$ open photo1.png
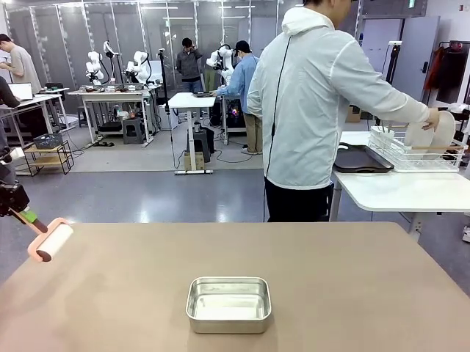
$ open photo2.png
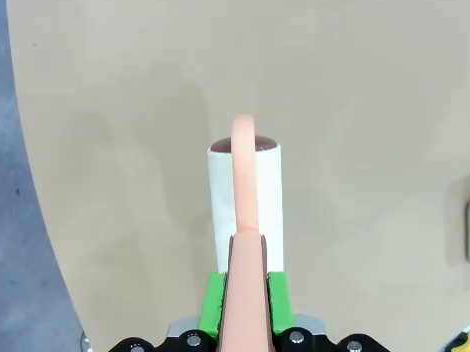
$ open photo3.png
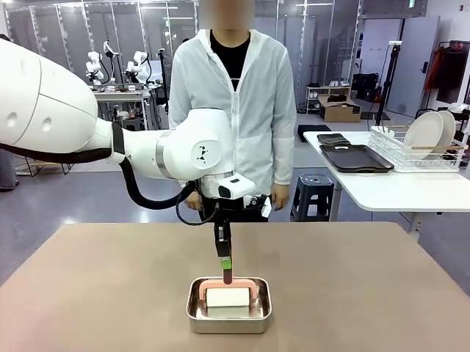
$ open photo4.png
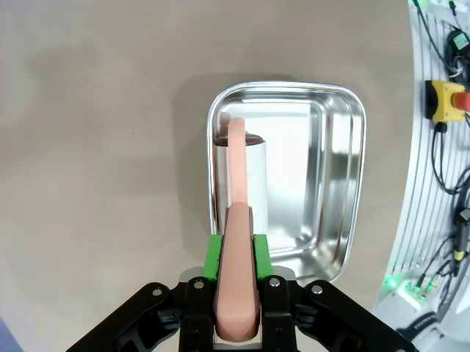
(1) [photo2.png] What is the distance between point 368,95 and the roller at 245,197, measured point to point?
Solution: 0.286 m
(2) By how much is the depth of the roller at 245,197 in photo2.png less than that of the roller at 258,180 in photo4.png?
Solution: 0.033 m
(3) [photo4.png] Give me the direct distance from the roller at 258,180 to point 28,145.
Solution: 0.224 m
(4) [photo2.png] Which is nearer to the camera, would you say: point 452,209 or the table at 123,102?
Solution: the table at 123,102
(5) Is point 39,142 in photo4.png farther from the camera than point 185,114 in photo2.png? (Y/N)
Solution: N
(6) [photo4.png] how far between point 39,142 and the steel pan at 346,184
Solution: 0.292 m
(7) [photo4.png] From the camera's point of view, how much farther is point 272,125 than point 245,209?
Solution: 0.082 m
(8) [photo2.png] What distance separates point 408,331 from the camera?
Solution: 0.440 m
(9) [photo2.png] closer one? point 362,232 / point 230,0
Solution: point 230,0
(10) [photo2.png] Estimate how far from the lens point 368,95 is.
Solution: 0.388 m
